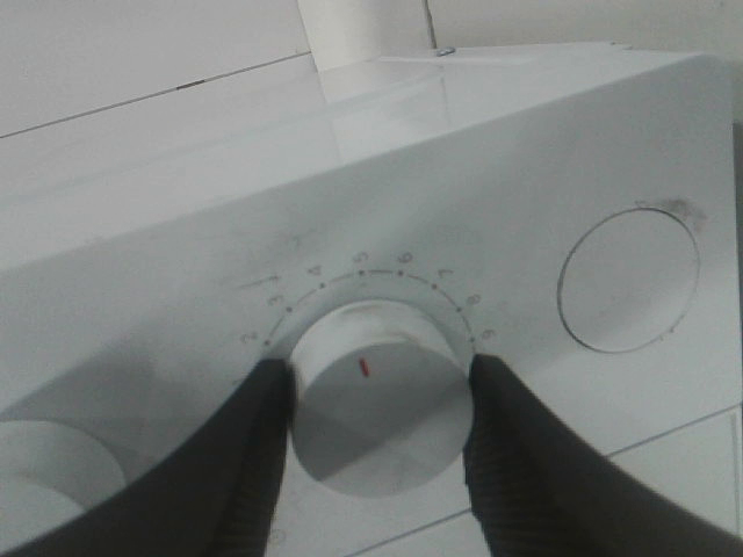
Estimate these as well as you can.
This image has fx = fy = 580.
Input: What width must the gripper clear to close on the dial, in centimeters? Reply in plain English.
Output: A grasp on the dial requires a jaw opening of about 3.3 cm.
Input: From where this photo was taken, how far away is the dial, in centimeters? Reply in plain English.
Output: The camera is separated from the dial by 10.9 cm.
